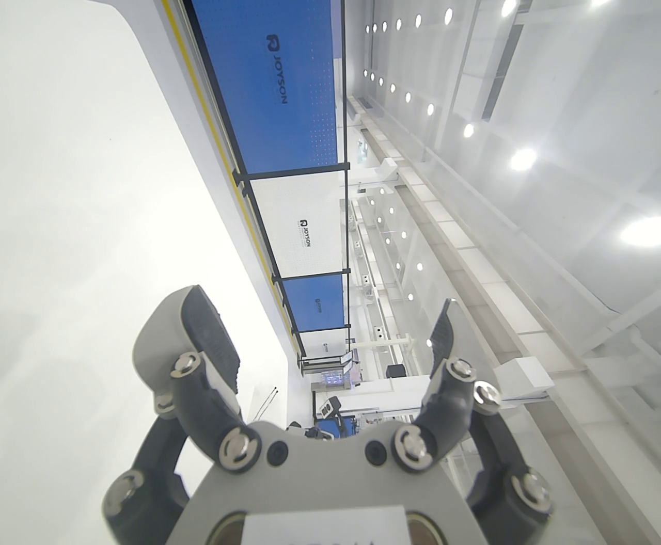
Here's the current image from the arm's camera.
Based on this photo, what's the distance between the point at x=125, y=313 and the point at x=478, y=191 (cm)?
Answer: 602.4
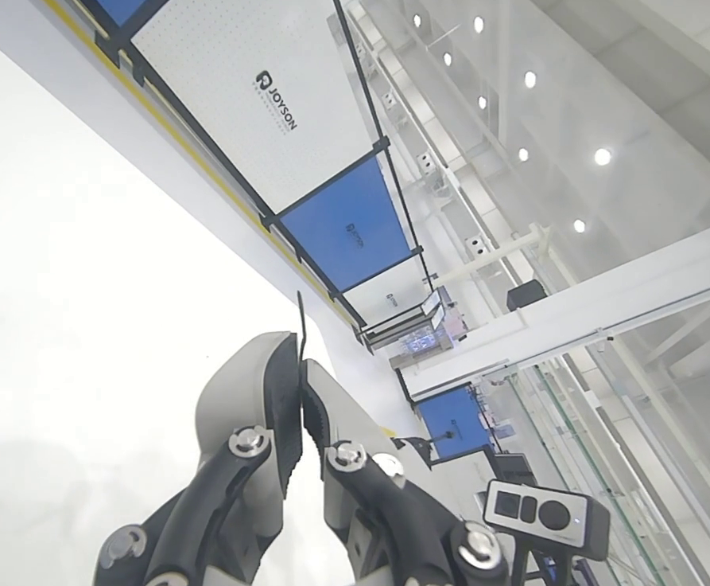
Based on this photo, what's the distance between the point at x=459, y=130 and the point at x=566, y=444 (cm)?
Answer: 497.6
